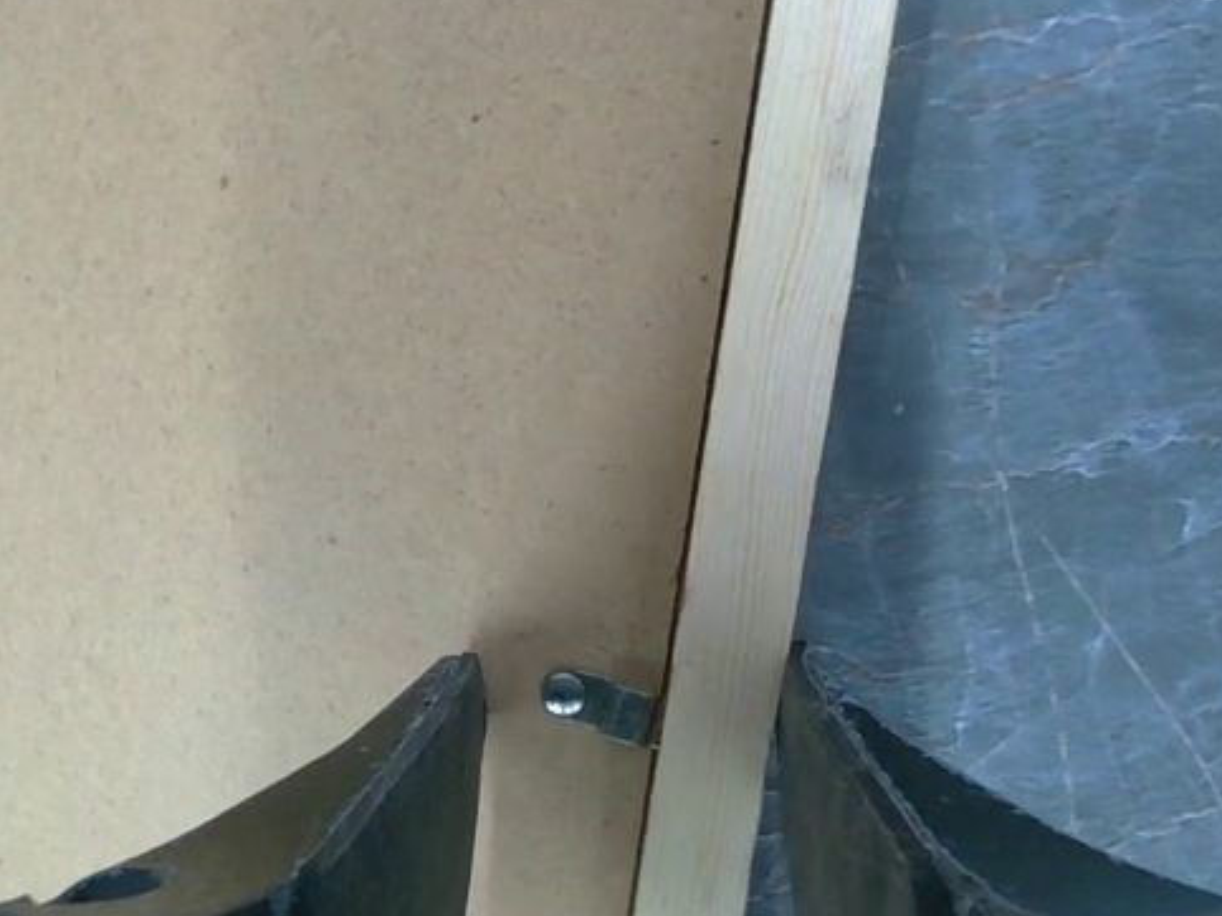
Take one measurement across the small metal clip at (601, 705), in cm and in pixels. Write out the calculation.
Physical size: about 1.7 cm
Edges: (543, 683), (651, 725)
Size in the image = sqrt((651 - 543)^2 + (725 - 683)^2) = 116 px
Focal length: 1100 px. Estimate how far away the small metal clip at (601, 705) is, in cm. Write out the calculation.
Depth = focal length * physical size / size in the image = 1100 * 1.7 / 116 = 16.1 cm
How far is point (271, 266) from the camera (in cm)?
15.3
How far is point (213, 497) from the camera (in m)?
0.159
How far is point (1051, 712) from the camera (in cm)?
16.3
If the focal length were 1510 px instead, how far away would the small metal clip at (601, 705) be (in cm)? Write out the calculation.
Depth = focal length * physical size / size in the image = 1510 * 1.7 / 116 = 22.1 cm
